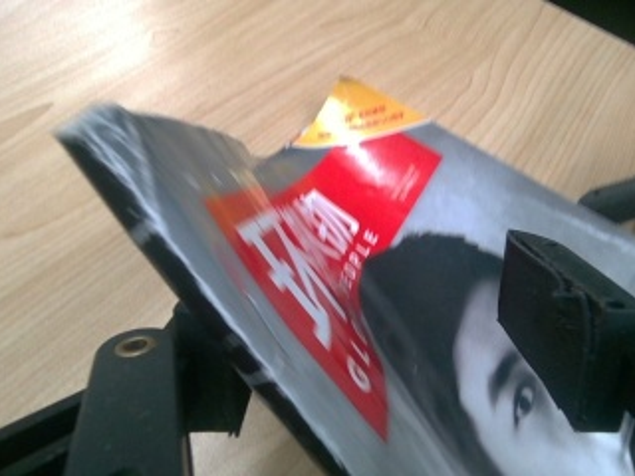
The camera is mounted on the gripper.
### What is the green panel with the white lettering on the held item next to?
The panel is red, not green.

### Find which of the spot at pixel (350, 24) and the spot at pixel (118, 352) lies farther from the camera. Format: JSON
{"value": "spot at pixel (350, 24)"}

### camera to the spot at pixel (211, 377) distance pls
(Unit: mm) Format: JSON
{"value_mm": 73}

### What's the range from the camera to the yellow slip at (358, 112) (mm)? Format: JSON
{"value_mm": 213}

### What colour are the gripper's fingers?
The gripper's fingers are black.

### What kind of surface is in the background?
It is a light brown surface with a wood-grain pattern.

